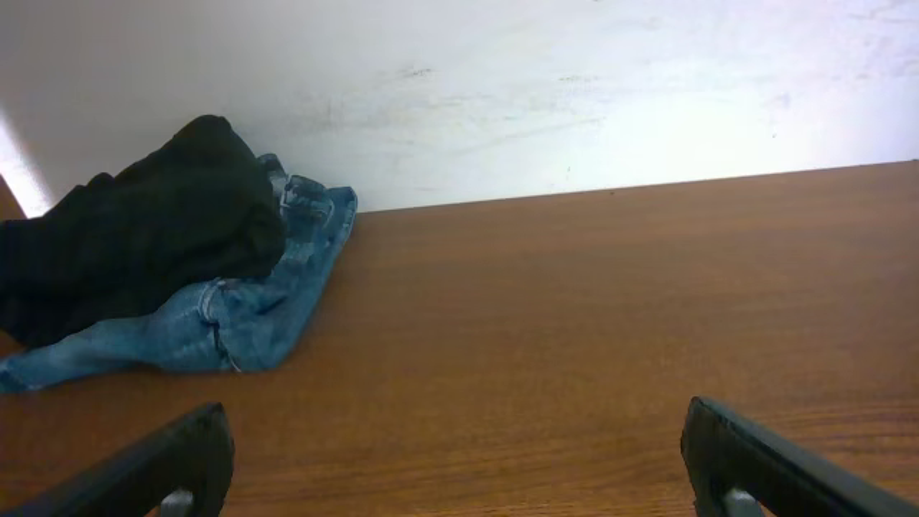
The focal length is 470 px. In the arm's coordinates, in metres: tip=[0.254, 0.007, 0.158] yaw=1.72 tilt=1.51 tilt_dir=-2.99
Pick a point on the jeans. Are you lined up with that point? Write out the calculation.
Jeans: at (227, 325)
Going straight down, the gripper lands: below the image
Error right in the image ≈ -0.182 m
Error up in the image ≈ 0.205 m
Image right, in the arm's axes = (cos(yaw), sin(yaw)) = (cos(1.72), sin(1.72)) = (-0.149, 0.989)
Image up, in the arm's axes = (-sin(yaw), cos(yaw)) = (-0.989, -0.149)
Move = error right × image right + error up × image up = -0.182 × (-0.149, 0.989) + 0.205 × (-0.989, -0.149) = (-0.176, -0.211) m
New position = tip + move = (0.254, 0.007) + (-0.176, -0.211) = (0.078, -0.204) m
Distance to move = √((-0.176)² + (-0.211)²) = 0.275 m
Lined up (within 0.02 m)? 0.275 ≥ 0.02, so no
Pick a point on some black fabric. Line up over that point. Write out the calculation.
Black fabric: at (170, 224)
Going straight down, the gripper lands: below the image
Error right in the image ≈ -0.231 m
Error up in the image ≈ 0.258 m
Image right, in the arm's axes = (cos(yaw), sin(yaw)) = (cos(1.72), sin(1.72)) = (-0.149, 0.989)
Image up, in the arm's axes = (-sin(yaw), cos(yaw)) = (-0.989, -0.149)
Move = error right × image right + error up × image up = -0.231 × (-0.149, 0.989) + 0.258 × (-0.989, -0.149) = (-0.221, -0.267) m
New position = tip + move = (0.254, 0.007) + (-0.221, -0.267) = (0.033, -0.260) m
Distance to move = √((-0.221)² + (-0.267)²) = 0.347 m
Lined up before moving (within 0.02 m)? 0.347 ≥ 0.02, so no
